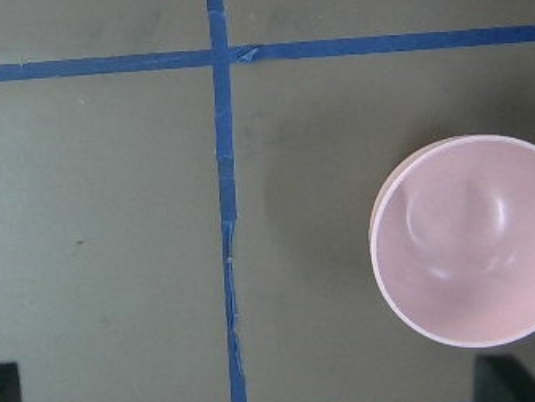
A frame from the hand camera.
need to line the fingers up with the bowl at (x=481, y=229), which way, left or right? Right.
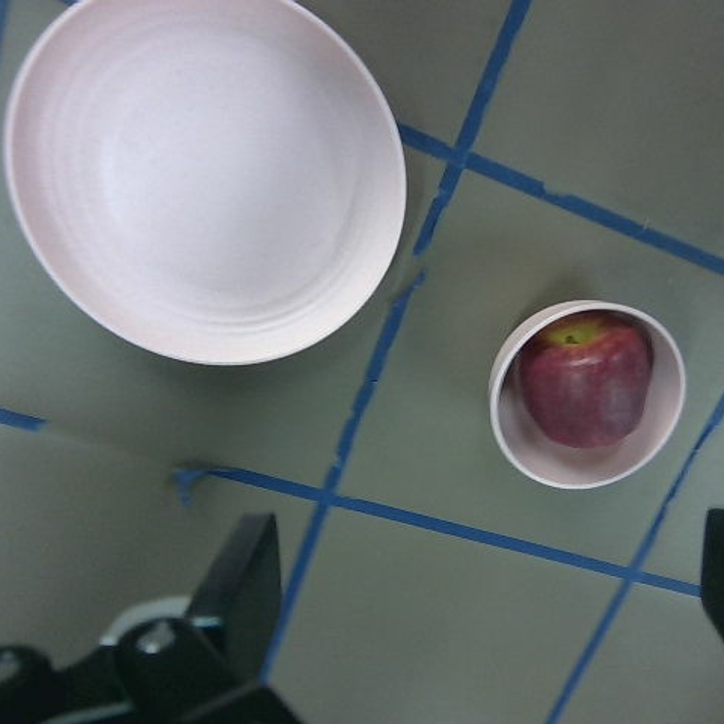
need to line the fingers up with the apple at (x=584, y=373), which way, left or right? Right.
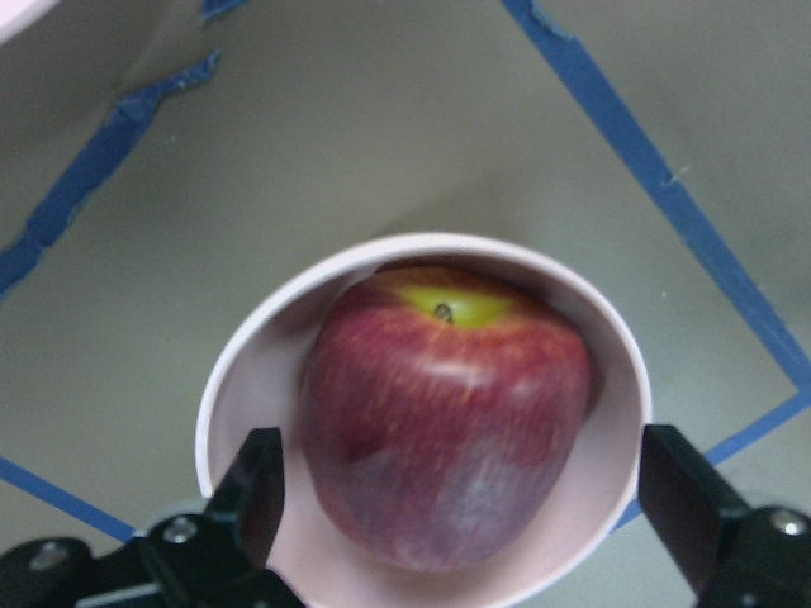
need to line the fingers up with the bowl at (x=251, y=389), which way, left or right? Left.
